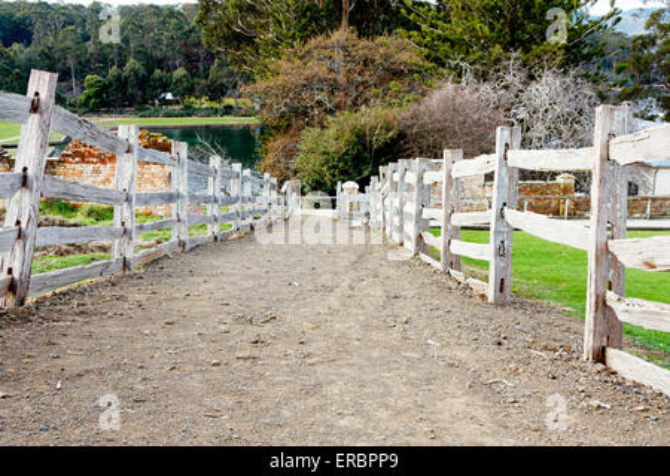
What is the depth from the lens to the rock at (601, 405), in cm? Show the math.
Opposite edges: (589, 402), (611, 406)
Real span across the line of sight ≈ 11.7 cm
Apparent span = √((611 - 589)² + (406 - 402)²) = 22 px
Focal length ≈ 560 px
Distance from the camera = focal length × real span / apparent span = 560 × 11.7 / 22 = 297.8 cm
